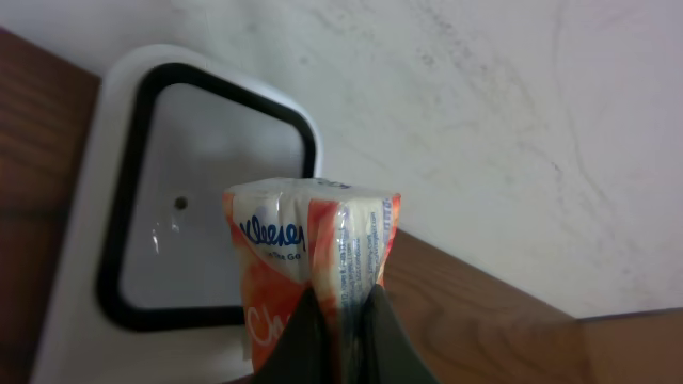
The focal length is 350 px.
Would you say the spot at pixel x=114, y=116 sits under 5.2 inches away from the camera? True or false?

true

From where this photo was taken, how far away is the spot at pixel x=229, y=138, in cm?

12.4

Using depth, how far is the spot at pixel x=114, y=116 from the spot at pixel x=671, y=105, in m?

0.269

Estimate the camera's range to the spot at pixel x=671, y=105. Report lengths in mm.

192

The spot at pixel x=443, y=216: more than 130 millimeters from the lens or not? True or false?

true

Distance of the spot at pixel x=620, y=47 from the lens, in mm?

162

